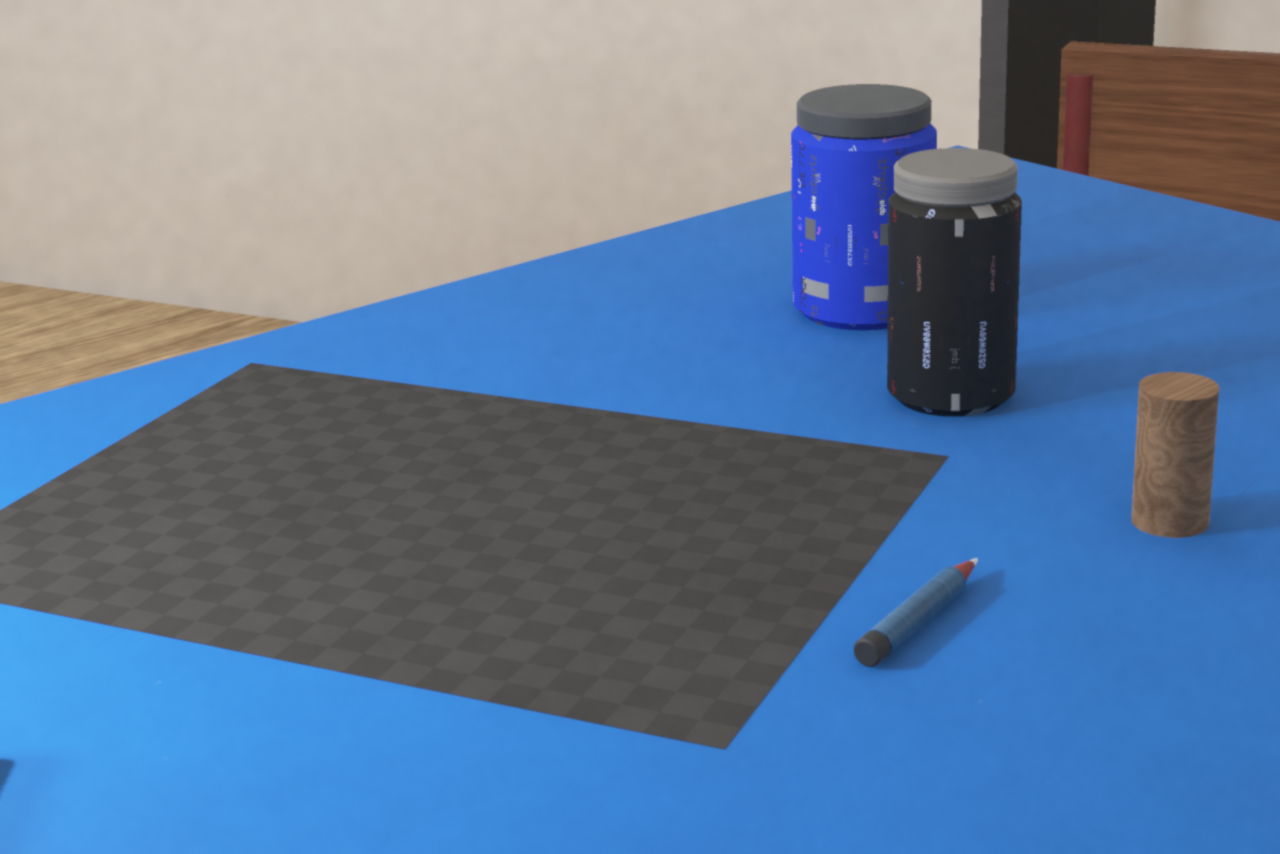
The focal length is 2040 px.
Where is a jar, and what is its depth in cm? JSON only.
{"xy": [849, 196], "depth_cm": 116.0}
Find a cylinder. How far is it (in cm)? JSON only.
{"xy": [1174, 454], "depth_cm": 90.9}
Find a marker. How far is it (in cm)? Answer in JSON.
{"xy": [912, 614], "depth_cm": 84.3}
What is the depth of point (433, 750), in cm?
78.0
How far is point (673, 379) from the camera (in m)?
1.134
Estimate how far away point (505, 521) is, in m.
0.968
